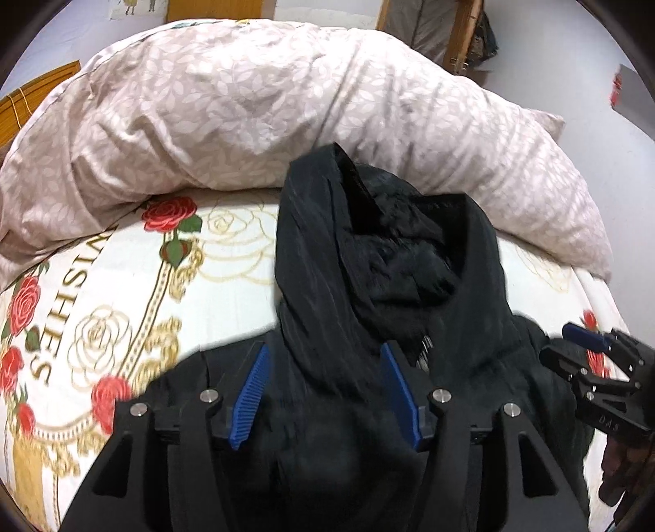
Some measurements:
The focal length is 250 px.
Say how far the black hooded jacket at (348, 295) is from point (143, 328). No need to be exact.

approx 22 centimetres

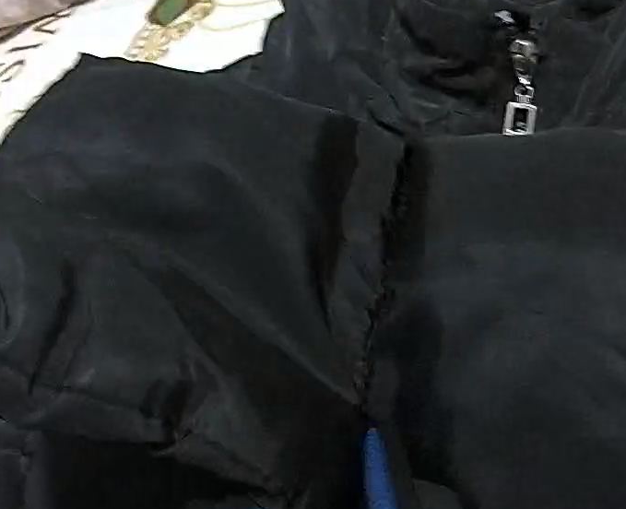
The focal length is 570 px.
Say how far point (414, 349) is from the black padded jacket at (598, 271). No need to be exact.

approx 5 centimetres

